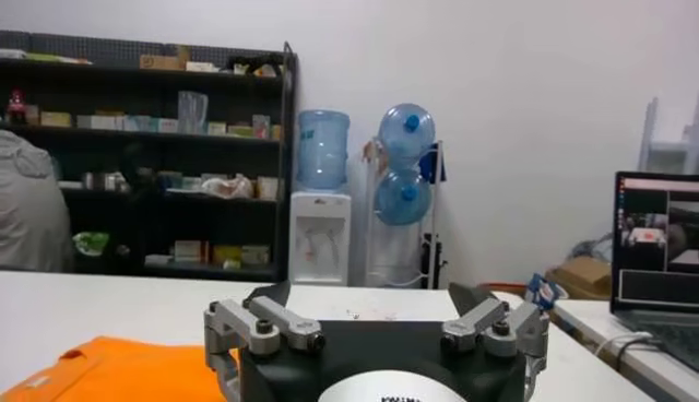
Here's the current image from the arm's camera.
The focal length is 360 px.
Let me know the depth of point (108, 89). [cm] ~200.0 centimeters
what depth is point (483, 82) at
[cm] ~209.4 centimeters
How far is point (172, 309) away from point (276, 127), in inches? ~60.8 inches
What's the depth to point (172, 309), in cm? ~58.6 centimeters
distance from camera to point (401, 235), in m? ~2.167 meters
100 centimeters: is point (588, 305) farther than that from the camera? no
